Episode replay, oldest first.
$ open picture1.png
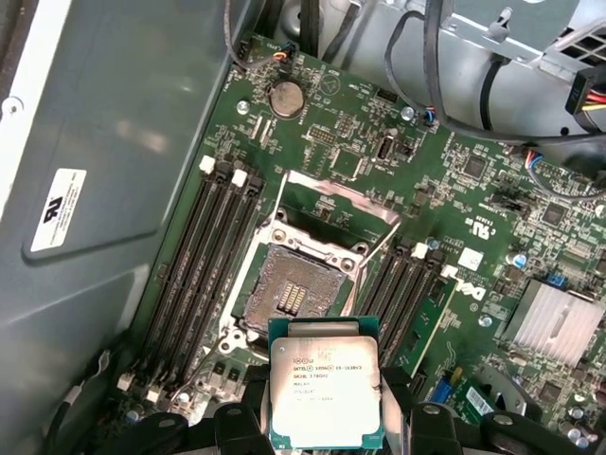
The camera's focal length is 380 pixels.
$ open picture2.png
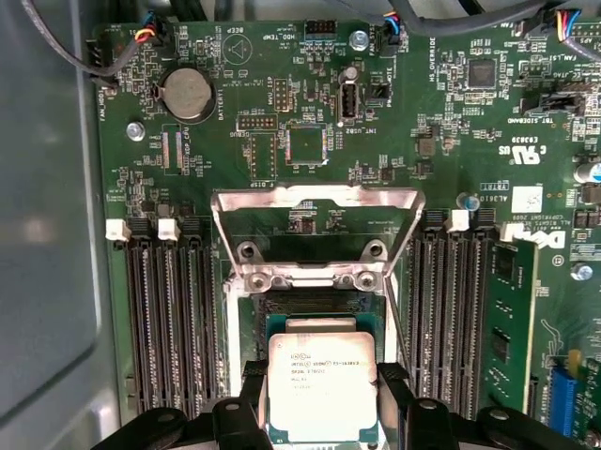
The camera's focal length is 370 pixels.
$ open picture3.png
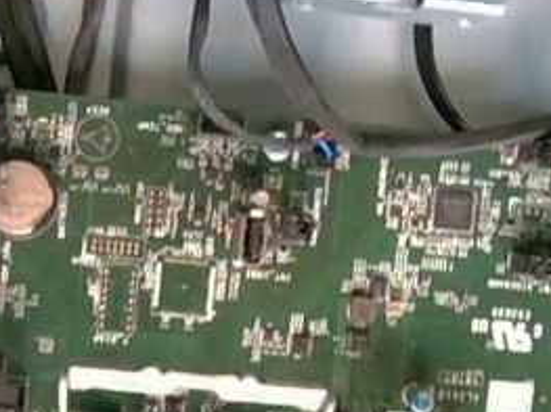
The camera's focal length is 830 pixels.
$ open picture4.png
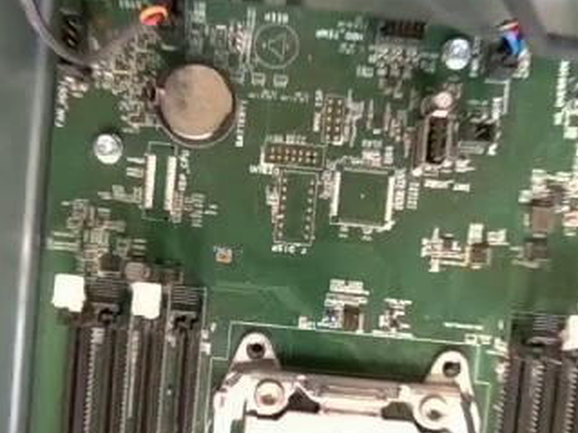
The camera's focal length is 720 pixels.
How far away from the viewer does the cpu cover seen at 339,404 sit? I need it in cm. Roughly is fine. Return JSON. {"answer_cm": 20}
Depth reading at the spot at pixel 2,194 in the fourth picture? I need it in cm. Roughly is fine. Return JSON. {"answer_cm": 18}
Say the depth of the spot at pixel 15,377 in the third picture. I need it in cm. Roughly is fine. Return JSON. {"answer_cm": 22}
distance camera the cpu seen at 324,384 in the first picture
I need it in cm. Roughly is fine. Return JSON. {"answer_cm": 14}
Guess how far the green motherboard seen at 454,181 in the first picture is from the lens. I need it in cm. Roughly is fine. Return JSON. {"answer_cm": 23}
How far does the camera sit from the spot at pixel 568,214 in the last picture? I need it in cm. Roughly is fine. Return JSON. {"answer_cm": 20}
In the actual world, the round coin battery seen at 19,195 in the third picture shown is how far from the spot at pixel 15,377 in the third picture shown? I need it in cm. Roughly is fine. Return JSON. {"answer_cm": 5}
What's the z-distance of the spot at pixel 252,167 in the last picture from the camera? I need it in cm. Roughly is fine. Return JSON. {"answer_cm": 20}
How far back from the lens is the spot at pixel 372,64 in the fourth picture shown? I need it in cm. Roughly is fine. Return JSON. {"answer_cm": 21}
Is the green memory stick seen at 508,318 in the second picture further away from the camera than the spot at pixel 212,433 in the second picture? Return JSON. {"answer": true}
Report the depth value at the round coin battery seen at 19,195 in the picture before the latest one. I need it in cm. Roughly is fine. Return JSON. {"answer_cm": 22}
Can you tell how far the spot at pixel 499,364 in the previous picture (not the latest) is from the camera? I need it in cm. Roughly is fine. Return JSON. {"answer_cm": 25}
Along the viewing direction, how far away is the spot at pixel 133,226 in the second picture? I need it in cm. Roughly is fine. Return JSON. {"answer_cm": 14}
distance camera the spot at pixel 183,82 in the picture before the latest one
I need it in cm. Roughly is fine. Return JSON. {"answer_cm": 25}
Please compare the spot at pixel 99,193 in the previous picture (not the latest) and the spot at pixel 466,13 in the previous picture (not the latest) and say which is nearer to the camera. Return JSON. {"answer": "spot at pixel 466,13 in the previous picture (not the latest)"}
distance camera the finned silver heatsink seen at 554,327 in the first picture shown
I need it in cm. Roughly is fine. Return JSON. {"answer_cm": 23}
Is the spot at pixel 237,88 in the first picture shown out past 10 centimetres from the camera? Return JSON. {"answer": true}
